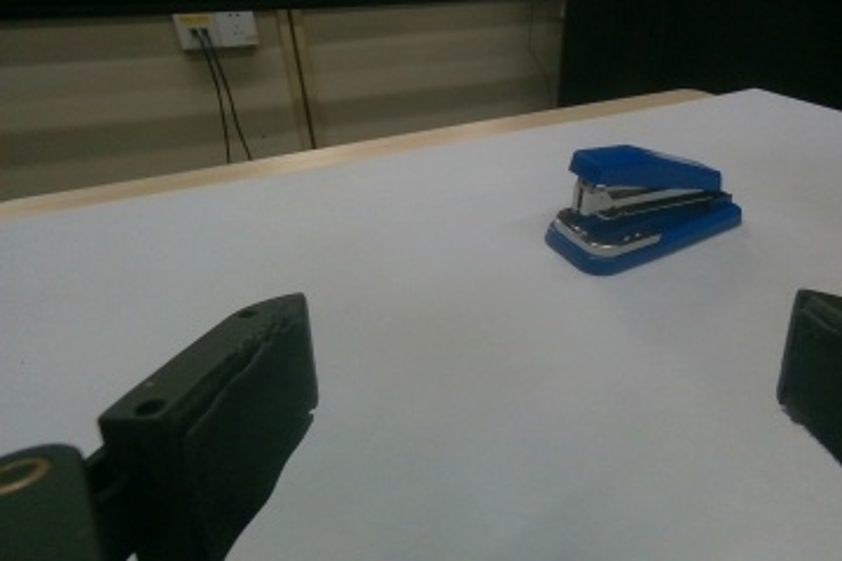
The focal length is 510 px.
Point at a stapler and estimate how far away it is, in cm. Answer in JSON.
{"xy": [651, 204], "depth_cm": 30.6}
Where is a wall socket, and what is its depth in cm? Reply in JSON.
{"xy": [228, 26], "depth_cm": 122.3}
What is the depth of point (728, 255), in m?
0.308
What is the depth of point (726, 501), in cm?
17.3
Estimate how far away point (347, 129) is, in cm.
151.7
